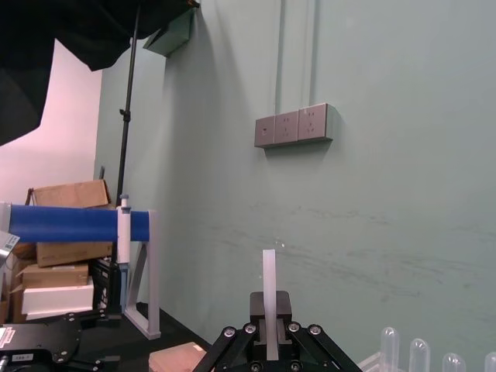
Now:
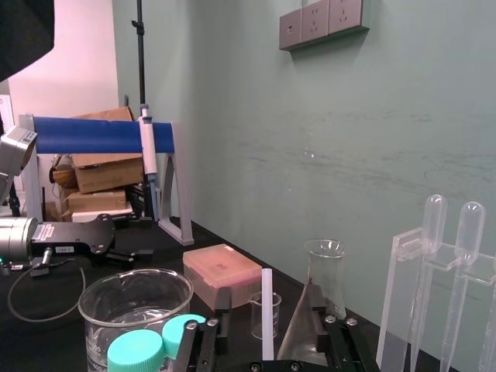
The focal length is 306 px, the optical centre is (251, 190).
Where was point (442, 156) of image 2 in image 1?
[399, 257]
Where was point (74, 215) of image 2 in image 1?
[26, 291]
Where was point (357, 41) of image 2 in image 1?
[322, 148]
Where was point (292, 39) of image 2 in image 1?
[266, 140]
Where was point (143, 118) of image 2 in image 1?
[122, 208]
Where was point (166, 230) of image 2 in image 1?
[131, 320]
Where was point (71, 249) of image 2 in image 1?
[30, 357]
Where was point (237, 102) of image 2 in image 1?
[213, 187]
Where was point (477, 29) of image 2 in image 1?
[417, 152]
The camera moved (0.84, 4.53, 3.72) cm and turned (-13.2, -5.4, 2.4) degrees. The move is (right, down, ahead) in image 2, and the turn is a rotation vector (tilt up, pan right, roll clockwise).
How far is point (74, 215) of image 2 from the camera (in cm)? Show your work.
Match in image 1: (26, 291)
Lens distortion: small
With the camera's turn undone = (26, 291) rotated by (13.2, 5.4, -2.4) degrees = (79, 221)
Shift in y = 221 - 215 = 6 px, too small to triangulate
Depth ≈ 163.4 cm
